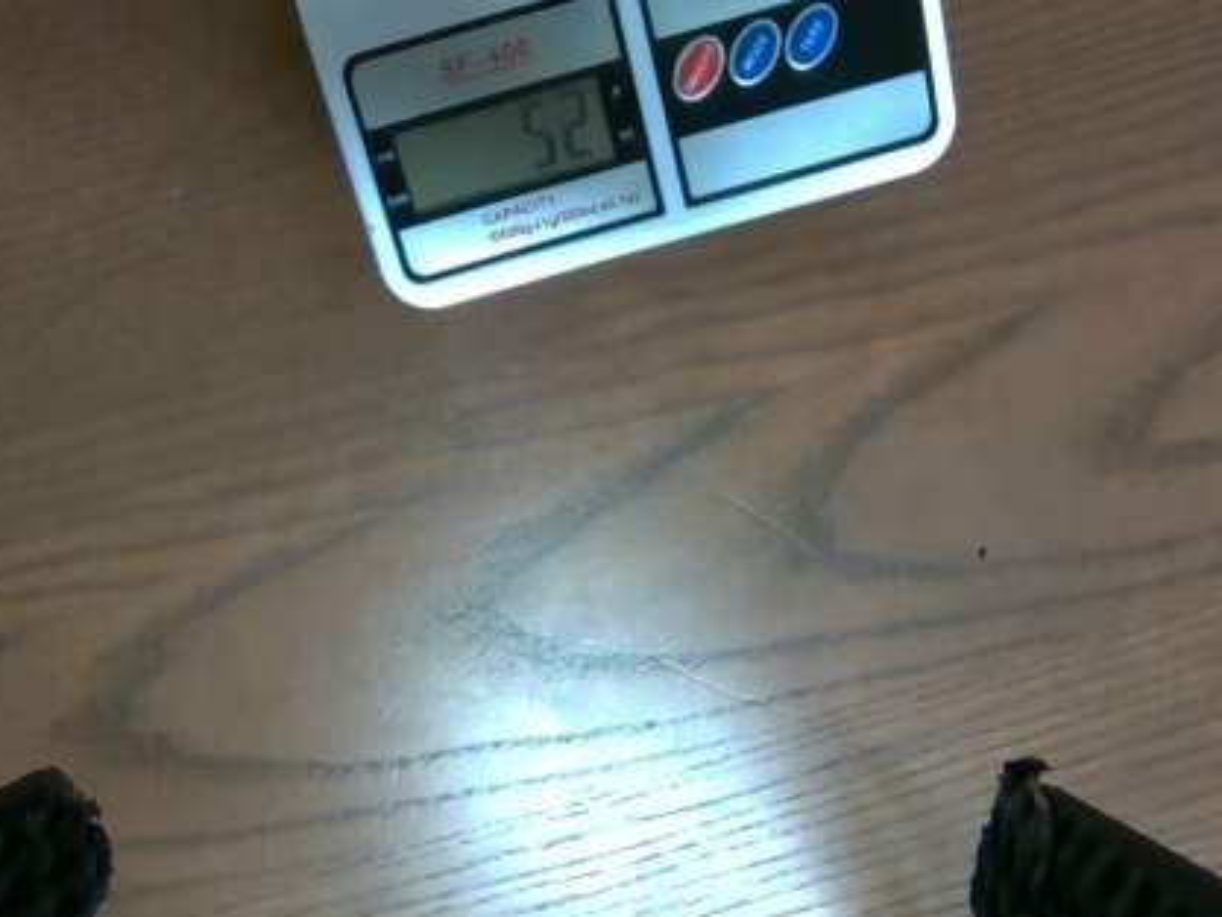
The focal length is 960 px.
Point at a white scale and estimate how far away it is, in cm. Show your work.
Location: (584, 121)
Edge pixels: (341, 142), (948, 142)
Apparent size = 948 − 341 = 607 px
Real size ≈ 15.3 cm
Distance from the camera = focal length × real size / apparent size = 960 × 15.3 / 607 = 24.2 cm
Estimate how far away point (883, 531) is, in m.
0.27
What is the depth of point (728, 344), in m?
0.26
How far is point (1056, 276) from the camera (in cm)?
26.3
